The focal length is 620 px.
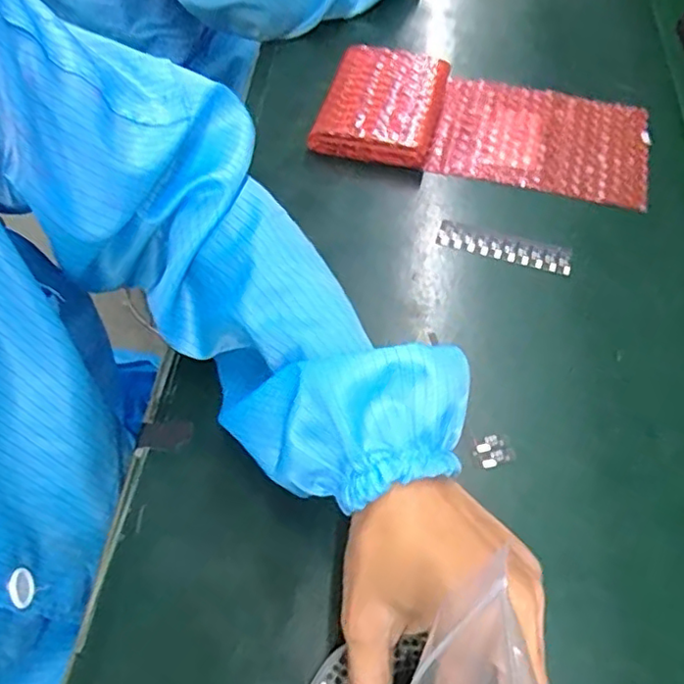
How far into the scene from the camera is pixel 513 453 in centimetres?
37.7

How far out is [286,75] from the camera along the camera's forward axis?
0.57 meters

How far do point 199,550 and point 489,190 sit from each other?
33.6 cm

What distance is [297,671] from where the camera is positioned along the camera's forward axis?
12.46 inches

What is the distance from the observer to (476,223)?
18.36 inches

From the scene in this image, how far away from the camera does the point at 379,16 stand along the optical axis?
1.974 feet

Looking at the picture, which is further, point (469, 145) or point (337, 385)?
point (469, 145)

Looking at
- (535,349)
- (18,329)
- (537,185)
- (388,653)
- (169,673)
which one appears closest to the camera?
(388,653)

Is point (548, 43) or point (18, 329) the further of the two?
point (548, 43)

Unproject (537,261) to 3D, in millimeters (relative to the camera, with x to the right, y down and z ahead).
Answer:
(141, -58, 447)

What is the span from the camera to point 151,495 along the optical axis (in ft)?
1.20

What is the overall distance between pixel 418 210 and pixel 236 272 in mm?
209

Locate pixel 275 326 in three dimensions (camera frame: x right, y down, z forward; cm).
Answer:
(-3.2, -0.7, 30.0)

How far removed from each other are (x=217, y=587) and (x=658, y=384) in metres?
0.29

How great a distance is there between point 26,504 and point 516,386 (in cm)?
29.3

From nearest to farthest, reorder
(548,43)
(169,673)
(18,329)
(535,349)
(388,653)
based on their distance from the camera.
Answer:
(388,653) < (18,329) < (169,673) < (535,349) < (548,43)

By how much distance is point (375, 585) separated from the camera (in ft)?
0.84

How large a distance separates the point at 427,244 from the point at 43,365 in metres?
0.28

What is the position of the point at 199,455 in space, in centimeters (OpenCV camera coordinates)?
(-8.6, 6.9, 37.4)

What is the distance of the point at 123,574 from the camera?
34.5 cm

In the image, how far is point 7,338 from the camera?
28.9cm

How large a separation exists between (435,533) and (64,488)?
8.14 inches

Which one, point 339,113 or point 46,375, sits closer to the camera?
point 46,375
